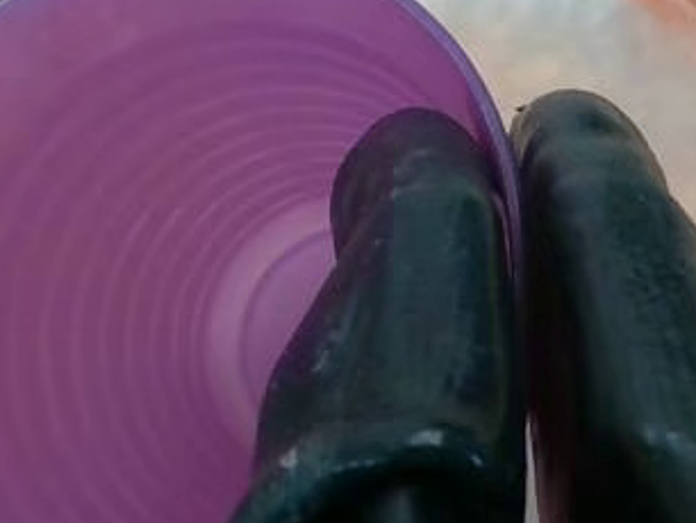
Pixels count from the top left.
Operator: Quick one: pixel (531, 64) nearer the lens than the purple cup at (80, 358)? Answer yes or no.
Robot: no
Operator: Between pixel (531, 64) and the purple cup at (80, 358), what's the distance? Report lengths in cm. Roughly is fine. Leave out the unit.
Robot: 12
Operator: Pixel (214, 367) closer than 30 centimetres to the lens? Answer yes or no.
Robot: yes
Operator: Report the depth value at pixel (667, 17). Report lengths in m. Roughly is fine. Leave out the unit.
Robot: 0.19
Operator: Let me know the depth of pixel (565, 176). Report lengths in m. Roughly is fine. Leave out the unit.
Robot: 0.08
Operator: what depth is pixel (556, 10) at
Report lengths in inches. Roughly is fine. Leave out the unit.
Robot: 8
